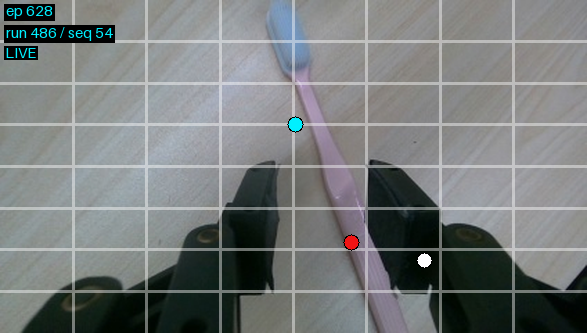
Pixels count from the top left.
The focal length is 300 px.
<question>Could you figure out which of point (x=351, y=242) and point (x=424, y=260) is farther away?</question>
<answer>point (x=351, y=242)</answer>
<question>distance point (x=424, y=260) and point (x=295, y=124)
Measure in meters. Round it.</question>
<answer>0.08</answer>
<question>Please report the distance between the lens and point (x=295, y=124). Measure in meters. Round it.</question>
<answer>0.13</answer>
